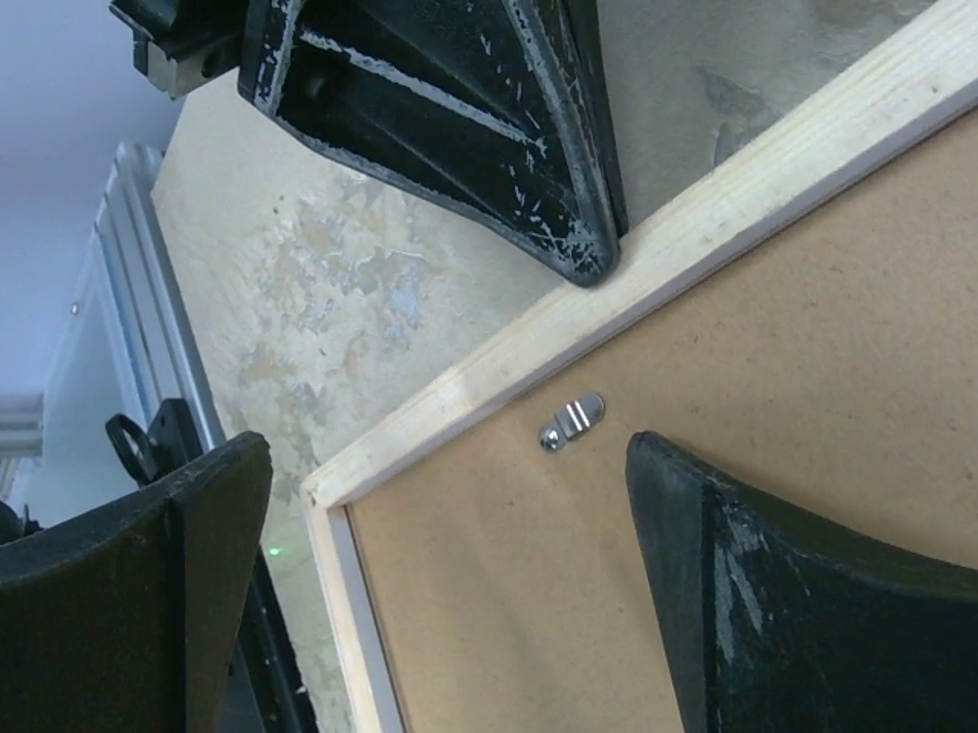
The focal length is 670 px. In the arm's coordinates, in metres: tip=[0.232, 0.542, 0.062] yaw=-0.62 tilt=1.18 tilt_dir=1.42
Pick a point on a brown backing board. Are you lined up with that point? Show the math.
Brown backing board: pixel (864, 370)
Spot straight below the gripper: (549, 443)
Error right in the picture: about 0.073 m
Error up in the picture: about 0.014 m
Picture right, in the arm's axes = (cos(yaw), sin(yaw)) = (cos(-0.62), sin(-0.62)) = (0.814, -0.581)
Picture up, in the arm's axes = (-sin(yaw), cos(yaw)) = (0.581, 0.814)
Move = error right * picture right + error up * picture up = 0.073 * (0.814, -0.581) + 0.014 * (0.581, 0.814) = (0.068, -0.031) m
Target = tip + move = (0.232, 0.542) + (0.068, -0.031) = (0.300, 0.511) m
Distance to move = sqrt(0.068^2 + (-0.031)^2) = 0.075 m
Lined up (within 0.02 m)? 0.075 >= 0.02, so no
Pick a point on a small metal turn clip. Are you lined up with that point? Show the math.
Small metal turn clip: pixel (579, 413)
Spot straight below the gripper: (549, 443)
Error right in the picture: about 0.010 m
Error up in the picture: about 0.008 m
Picture right, in the arm's axes = (cos(yaw), sin(yaw)) = (cos(-0.62), sin(-0.62)) = (0.814, -0.581)
Picture up, in the arm's axes = (-sin(yaw), cos(yaw)) = (0.581, 0.814)
Move = error right * picture right + error up * picture up = 0.010 * (0.814, -0.581) + 0.008 * (0.581, 0.814) = (0.013, 0.001) m
Target = tip + move = (0.232, 0.542) + (0.013, 0.001) = (0.245, 0.543) m
Distance to move = sqrt(0.013^2 + 0.001^2) = 0.013 m
Lined up (within 0.02 m)? 0.013 < 0.02, so yes
